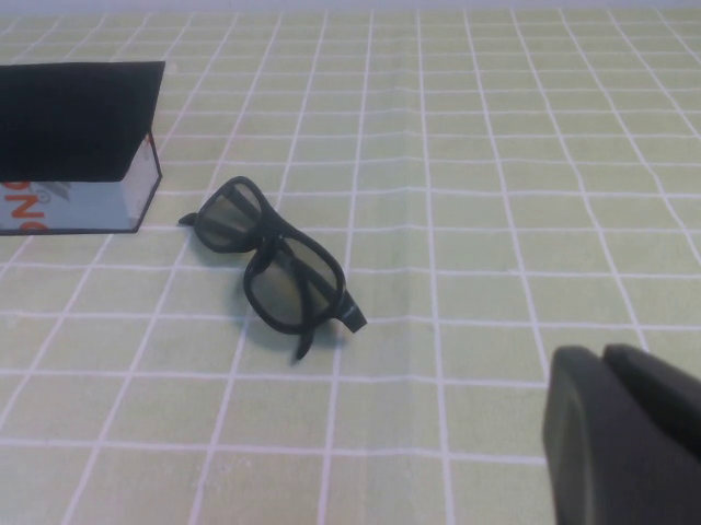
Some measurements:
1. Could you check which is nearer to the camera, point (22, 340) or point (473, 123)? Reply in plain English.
Point (22, 340) sits closer.
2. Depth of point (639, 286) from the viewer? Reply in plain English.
The depth is 13.9 in.
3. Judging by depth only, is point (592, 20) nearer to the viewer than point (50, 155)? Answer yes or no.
no
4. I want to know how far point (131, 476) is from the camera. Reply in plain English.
Roughly 10.5 in from the viewpoint.
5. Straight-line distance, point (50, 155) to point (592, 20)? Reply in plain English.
21.9 in
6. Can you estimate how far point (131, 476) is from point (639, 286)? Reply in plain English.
I get 10.5 in.
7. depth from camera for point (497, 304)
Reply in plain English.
Approximately 13.5 in.
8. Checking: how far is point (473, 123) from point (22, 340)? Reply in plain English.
Close to 13.8 in.
